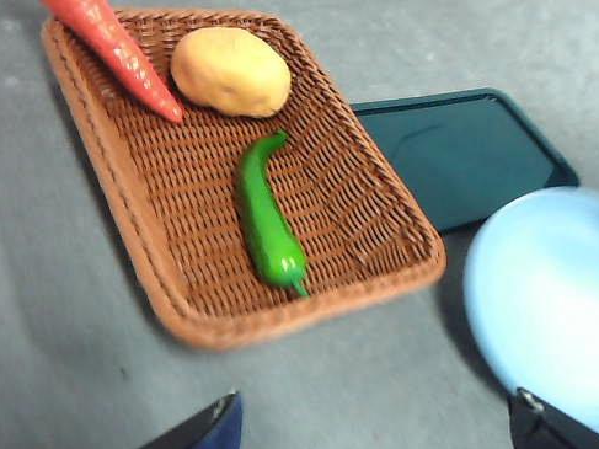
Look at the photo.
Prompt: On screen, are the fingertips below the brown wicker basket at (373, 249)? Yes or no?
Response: Yes.

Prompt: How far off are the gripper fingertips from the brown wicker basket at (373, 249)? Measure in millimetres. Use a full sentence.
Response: Distance from the claw tips to the brown wicker basket is estimated at 290 millimetres.

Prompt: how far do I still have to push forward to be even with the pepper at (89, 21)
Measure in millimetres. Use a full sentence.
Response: The gripper's remaining advance to be level with the pepper at (89, 21) is 306 millimetres.

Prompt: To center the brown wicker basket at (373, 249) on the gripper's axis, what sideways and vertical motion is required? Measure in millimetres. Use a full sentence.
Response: Aligning the claw with the brown wicker basket at (373, 249) in the gripper's own frame takes 4 millimetres left and 41 millimetres down.

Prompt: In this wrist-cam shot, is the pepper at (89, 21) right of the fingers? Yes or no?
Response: No

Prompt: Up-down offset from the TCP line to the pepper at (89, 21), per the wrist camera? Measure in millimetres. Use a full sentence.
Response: The up/down offset of the pepper at (89, 21) from the tool axis, in the gripper's frame, is 113 millimetres up.

